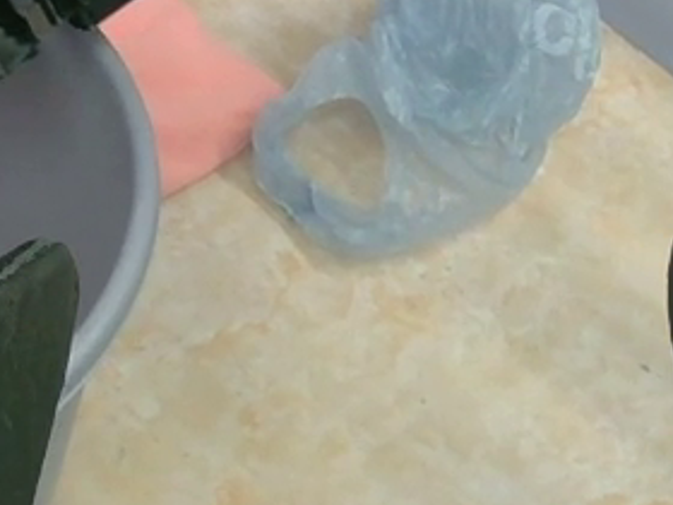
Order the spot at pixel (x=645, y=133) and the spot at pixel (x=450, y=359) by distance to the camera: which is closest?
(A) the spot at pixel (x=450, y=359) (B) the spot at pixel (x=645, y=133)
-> A
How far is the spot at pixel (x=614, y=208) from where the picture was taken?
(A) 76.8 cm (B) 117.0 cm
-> A
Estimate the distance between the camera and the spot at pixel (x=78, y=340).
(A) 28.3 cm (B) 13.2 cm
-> A
